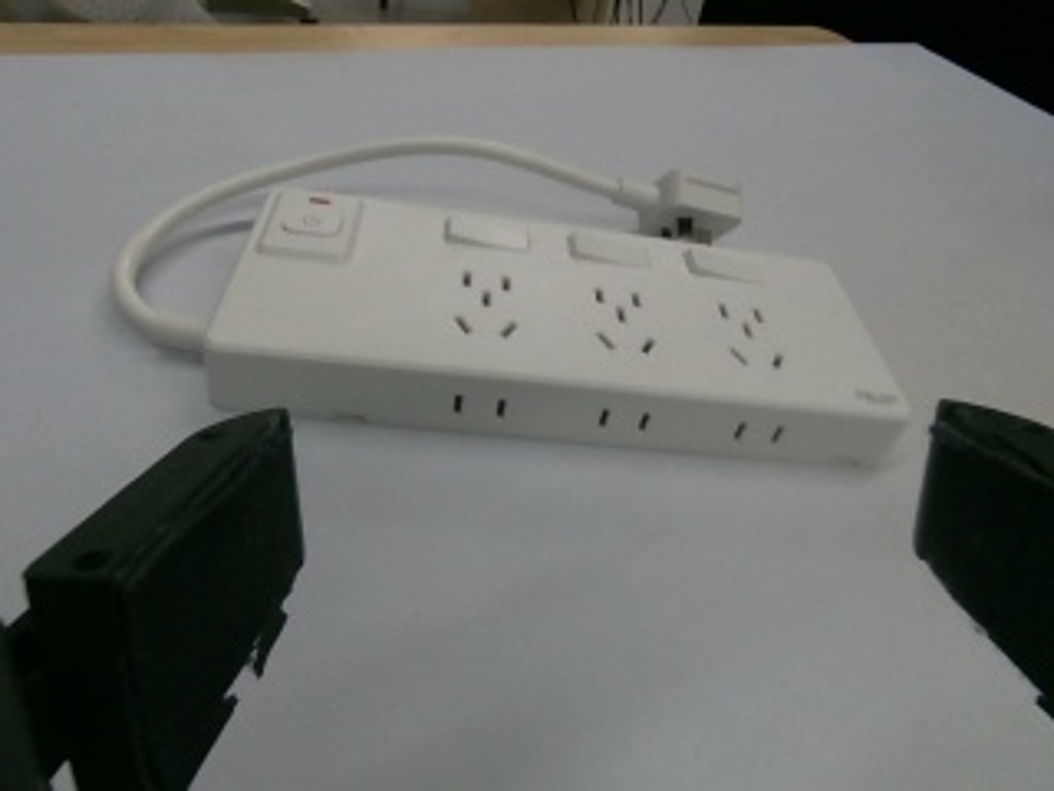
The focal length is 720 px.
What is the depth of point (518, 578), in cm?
18.5
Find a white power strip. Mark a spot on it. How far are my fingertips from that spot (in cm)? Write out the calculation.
Where the fingertips would meet: pixel (595, 443), depth ≈ 11.4 cm
White power strip: pixel (419, 318), depth ≈ 21.5 cm
Forward = object depth − fingertip depth = 21.5 − 11.4 = 10.1 cm
Right of the fingertips ≈ -4.4 cm
Down from the fingertips ≈ -3.1 cm
Total distance = √(forward² + right² + down²) = √(10.1² + (-4.4)² + (-3.1)²) = 11.4 cm
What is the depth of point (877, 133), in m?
0.470
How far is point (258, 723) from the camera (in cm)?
14.9
